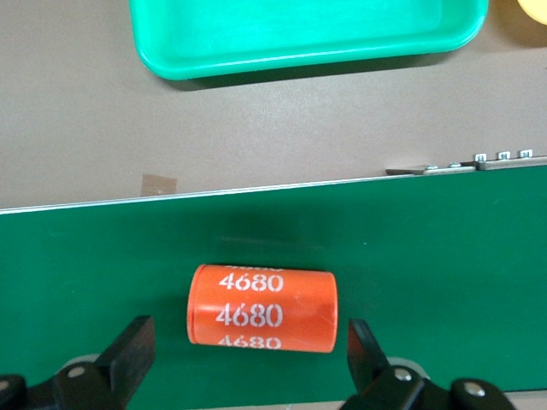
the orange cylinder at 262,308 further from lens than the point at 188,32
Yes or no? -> No.
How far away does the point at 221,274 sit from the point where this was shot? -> Roughly 7.4in.
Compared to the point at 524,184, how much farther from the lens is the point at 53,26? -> Roughly 2.5in.
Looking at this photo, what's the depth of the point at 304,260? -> Roughly 8.3in.
